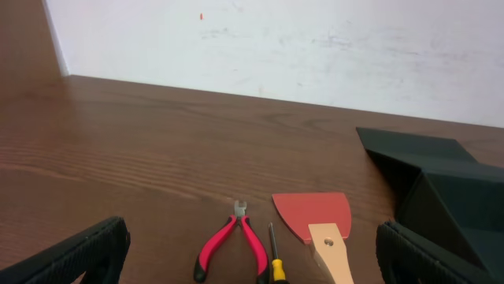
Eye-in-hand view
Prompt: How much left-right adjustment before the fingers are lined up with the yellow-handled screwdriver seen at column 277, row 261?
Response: 2.4 cm right

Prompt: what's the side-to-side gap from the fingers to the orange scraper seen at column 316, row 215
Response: 7.4 cm right

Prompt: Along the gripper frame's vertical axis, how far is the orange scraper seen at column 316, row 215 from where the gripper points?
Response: 14.0 cm down

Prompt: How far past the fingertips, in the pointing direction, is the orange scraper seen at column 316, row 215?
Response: 16.5 cm

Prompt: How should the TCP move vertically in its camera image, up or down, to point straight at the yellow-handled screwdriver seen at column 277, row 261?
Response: down

